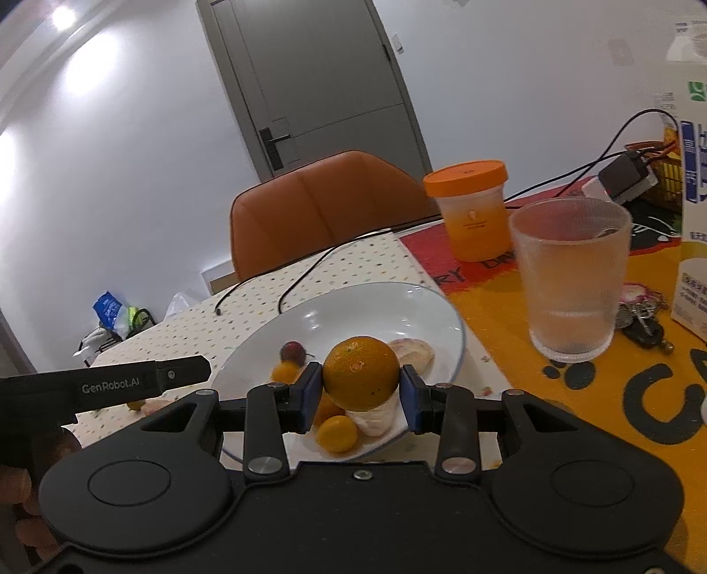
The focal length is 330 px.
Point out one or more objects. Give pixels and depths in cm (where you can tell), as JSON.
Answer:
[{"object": "white plate", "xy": [354, 318], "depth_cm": 31.4}, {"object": "orange-lidded jar", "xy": [473, 207], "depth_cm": 34.2}, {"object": "carton", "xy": [693, 199]}, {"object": "ribbed glass", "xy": [572, 277]}, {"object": "dark red fruit", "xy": [292, 351], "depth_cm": 28.0}]

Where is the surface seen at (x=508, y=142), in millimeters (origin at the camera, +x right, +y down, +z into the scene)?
(469, -480, 913)

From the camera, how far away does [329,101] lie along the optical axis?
1.49m

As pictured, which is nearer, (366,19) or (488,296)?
(488,296)

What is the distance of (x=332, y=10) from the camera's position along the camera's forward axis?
126.8cm

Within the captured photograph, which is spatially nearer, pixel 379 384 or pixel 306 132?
pixel 379 384

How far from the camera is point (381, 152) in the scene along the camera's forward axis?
1630 millimetres

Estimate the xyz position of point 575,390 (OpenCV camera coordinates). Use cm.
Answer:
(13.9, 6.5, 17.7)

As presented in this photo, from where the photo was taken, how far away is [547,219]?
0.708 ft

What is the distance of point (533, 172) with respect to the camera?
0.86 m

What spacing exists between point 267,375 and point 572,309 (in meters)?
0.25

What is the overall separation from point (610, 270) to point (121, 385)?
0.864 ft

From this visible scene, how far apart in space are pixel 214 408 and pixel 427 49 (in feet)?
4.81

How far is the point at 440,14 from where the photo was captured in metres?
0.83

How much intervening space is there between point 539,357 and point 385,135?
1.63 metres

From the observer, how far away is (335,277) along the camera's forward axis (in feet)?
1.51

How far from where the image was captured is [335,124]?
5.055ft

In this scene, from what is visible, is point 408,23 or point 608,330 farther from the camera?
point 408,23
